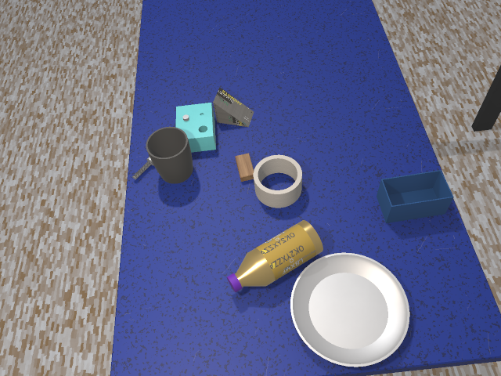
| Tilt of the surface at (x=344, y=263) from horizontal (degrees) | 28 |
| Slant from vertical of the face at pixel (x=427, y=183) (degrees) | 0 |
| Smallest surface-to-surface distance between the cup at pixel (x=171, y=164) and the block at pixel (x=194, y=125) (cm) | 0.6 |
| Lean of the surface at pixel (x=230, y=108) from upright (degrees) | 50 |
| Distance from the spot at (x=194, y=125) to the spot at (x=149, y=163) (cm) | 12.4 |
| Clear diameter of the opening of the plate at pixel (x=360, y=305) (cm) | 18.4 |
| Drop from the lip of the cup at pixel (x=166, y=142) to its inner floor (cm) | 8.7 |
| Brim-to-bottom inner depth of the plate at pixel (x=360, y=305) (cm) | 1.6 |
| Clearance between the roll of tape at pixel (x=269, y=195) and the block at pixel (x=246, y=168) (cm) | 0.5 |
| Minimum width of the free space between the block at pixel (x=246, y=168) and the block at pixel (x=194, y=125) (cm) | 5.4 |
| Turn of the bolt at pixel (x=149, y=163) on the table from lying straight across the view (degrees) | 54 |
